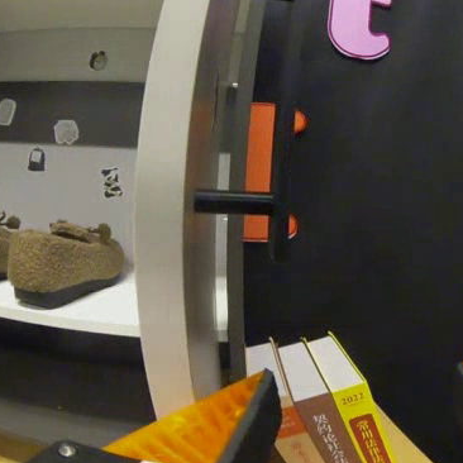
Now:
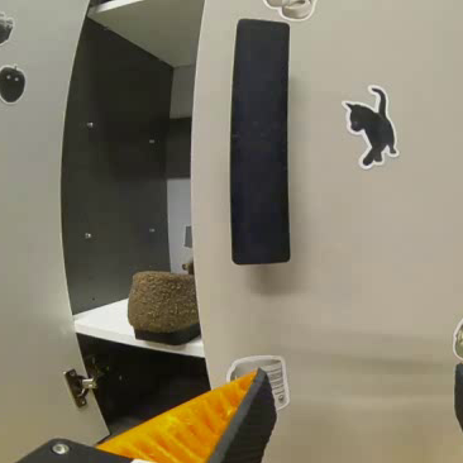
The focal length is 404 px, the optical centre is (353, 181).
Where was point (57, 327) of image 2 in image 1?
out of view
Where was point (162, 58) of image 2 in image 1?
out of view
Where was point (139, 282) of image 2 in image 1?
out of view
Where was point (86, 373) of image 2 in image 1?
out of view
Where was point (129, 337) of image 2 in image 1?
out of view
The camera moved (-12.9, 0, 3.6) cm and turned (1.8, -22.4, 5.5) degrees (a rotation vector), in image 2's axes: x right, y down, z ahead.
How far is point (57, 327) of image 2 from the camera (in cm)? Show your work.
Match in image 1: out of view, so can't triangulate
Estimated depth ~ 35.0 cm
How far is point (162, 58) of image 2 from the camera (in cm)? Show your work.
Match in image 1: out of view, so can't triangulate
Estimated depth ~ 63.1 cm
